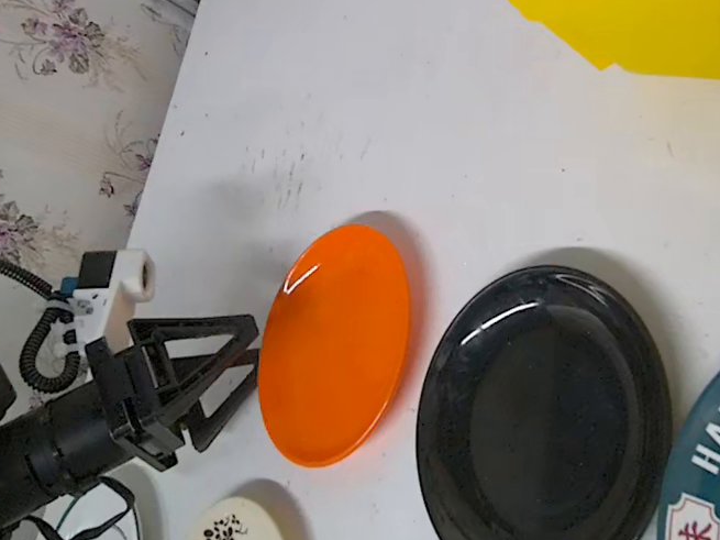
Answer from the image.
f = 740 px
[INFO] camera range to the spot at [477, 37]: 49.9 centimeters
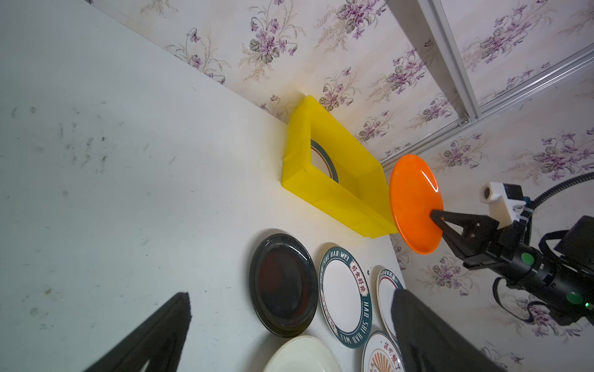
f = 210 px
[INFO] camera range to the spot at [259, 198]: 41.0 centimeters
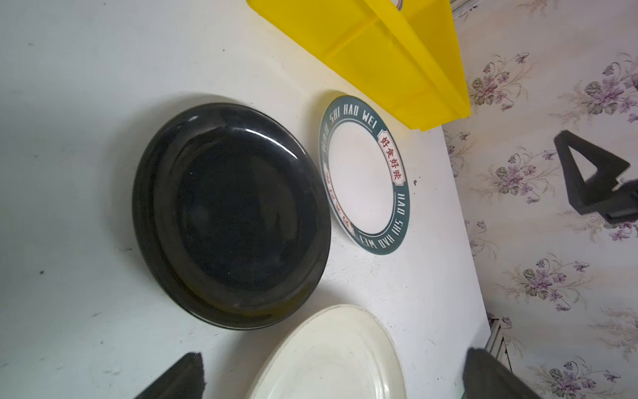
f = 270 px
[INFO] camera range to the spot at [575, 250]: 54.0 centimeters
